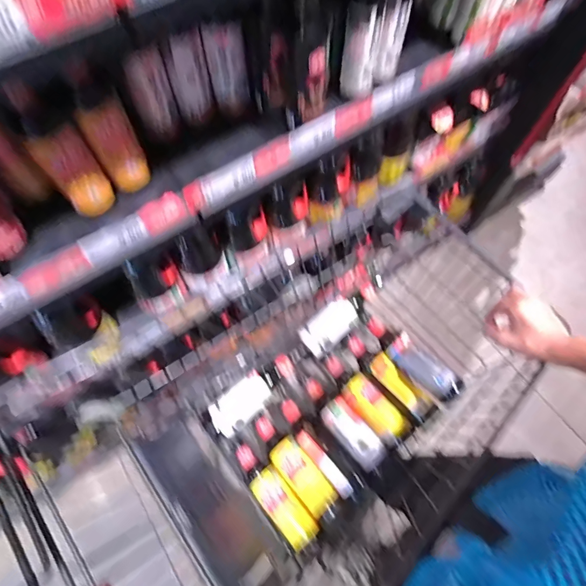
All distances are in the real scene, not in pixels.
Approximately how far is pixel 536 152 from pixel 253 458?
3.424 ft

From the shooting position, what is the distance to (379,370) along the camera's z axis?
32.60 inches

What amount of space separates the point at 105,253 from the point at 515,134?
112.3 centimetres

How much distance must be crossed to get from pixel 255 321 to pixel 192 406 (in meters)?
0.232

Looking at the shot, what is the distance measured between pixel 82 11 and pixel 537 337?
2.029 feet

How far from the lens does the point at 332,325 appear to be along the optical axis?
87.1 centimetres

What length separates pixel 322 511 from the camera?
2.502 ft

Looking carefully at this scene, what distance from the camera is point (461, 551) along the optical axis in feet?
1.197

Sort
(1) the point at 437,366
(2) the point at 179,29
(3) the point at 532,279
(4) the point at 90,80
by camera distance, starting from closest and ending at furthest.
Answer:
(4) the point at 90,80 → (2) the point at 179,29 → (1) the point at 437,366 → (3) the point at 532,279

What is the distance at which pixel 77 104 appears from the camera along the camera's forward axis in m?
0.482

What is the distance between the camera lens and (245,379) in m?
0.840

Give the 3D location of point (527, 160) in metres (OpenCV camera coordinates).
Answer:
(0.635, -0.359, 1.084)

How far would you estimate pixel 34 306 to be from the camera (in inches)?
22.25

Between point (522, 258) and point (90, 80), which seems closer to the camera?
point (90, 80)

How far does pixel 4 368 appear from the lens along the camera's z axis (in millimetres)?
719

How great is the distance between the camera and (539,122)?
1.064 metres

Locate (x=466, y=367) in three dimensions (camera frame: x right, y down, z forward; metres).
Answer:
(0.370, 0.158, 0.854)

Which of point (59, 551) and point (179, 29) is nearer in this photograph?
point (59, 551)

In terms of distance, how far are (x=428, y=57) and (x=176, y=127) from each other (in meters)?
0.533

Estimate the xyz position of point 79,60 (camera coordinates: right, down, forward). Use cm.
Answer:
(-24.5, -26.7, 45.9)

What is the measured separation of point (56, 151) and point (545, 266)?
1587 millimetres

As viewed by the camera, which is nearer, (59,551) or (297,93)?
(59,551)

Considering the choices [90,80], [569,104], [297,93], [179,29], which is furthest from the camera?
[569,104]
